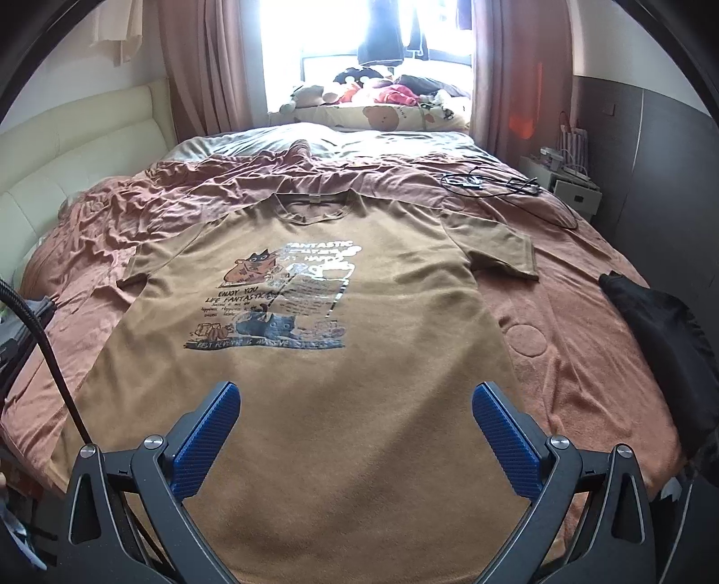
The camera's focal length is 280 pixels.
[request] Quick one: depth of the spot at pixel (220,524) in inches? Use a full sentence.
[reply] The estimated depth of the spot at pixel (220,524) from the camera is 6.1 in.
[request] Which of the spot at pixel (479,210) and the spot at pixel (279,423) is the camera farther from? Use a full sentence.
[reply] Of the spot at pixel (479,210) and the spot at pixel (279,423), the more remote from the camera is the spot at pixel (479,210).
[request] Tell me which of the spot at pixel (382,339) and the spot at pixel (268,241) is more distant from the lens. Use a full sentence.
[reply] Between the spot at pixel (268,241) and the spot at pixel (382,339), the one that lies farther from the camera is the spot at pixel (268,241).
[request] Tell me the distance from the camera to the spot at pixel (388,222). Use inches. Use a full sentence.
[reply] The depth of the spot at pixel (388,222) is 19.4 in.
